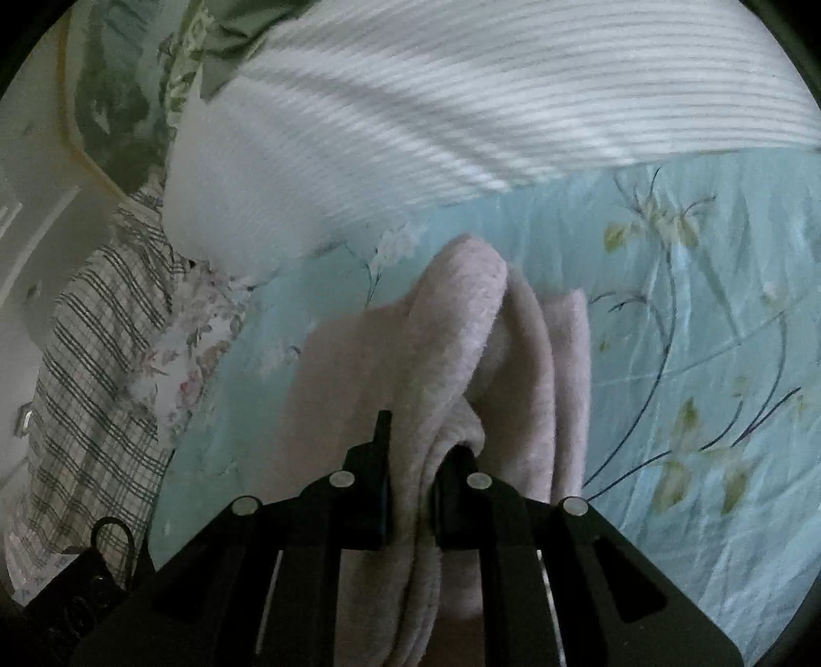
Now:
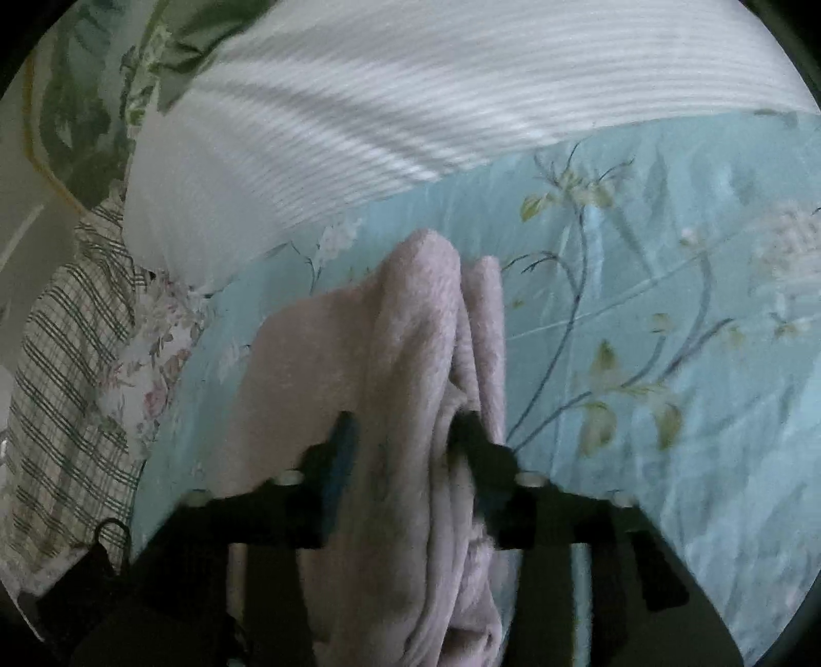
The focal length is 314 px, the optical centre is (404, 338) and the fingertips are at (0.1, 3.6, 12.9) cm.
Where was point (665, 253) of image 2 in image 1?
[749, 309]
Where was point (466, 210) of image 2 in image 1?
[544, 230]
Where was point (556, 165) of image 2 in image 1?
[639, 192]
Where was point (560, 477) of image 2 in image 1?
[629, 530]
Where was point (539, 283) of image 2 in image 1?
[626, 326]
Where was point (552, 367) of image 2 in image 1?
[637, 420]
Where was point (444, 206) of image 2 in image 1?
[519, 222]
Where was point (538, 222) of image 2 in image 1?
[623, 255]
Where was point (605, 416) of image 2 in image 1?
[681, 476]
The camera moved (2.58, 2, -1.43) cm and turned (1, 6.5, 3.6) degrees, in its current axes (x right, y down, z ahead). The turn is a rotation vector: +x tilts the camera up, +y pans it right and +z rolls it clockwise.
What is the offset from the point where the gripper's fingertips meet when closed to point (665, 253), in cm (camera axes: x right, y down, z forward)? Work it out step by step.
Match in image 1: (749, 309)
Lens distortion: too large to triangulate
Depth ≈ 11.4 cm
Right of the camera ≈ 13.3 cm
Down from the camera ≈ -4.3 cm
Offset = (right, down, depth) - fingertips = (13.3, -4.3, 11.4) - (0.1, 3.6, 12.9) = (13.2, -7.9, -1.5) cm
Would closing now pinch that exact spot? no
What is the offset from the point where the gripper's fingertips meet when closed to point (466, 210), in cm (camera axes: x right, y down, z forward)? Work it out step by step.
Match in image 1: (544, 230)
Lens distortion: too large to triangulate
Depth ≈ 23.6 cm
Right of the camera ≈ 5.0 cm
Down from the camera ≈ -10.4 cm
Offset = (right, down, depth) - fingertips = (5.0, -10.4, 23.6) - (0.1, 3.6, 12.9) = (4.9, -14.0, 10.7) cm
Would closing now pinch that exact spot? no
